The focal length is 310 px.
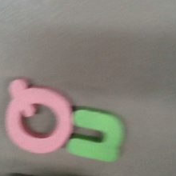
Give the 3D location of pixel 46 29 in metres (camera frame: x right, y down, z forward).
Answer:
(-0.020, -0.027, 0.146)

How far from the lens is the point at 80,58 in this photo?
0.488ft

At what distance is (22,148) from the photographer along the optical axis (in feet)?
0.519

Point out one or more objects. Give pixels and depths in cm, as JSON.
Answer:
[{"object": "pink letter", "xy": [36, 124], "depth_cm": 15.4}]

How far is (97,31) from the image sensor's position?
0.479 ft

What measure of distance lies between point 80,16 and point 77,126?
5.3 centimetres

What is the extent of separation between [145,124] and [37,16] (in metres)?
0.073

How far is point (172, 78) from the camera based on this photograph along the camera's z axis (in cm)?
15.0

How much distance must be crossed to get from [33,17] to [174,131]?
88 mm

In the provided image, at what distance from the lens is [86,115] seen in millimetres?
147

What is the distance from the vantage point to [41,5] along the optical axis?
5.67 inches

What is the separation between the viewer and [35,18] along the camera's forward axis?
0.145m

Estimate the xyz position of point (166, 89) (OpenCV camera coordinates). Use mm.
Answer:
(37, 1, 151)

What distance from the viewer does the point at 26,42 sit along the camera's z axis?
147mm

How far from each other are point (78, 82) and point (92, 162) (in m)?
0.042
